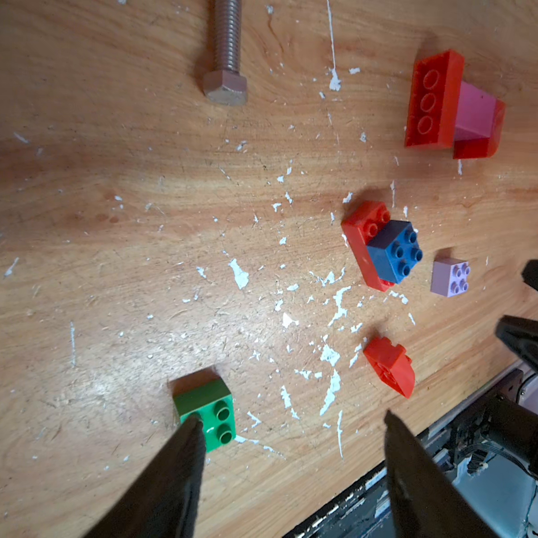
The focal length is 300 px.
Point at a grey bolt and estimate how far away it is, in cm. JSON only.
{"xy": [225, 84], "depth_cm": 15.0}
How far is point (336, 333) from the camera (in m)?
0.255
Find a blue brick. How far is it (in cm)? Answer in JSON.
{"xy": [393, 248], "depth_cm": 22.1}
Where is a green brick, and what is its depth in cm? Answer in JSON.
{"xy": [207, 400], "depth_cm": 18.2}
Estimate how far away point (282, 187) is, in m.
0.202
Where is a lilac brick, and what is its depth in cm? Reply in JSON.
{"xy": [450, 270], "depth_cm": 30.3}
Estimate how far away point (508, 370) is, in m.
0.489
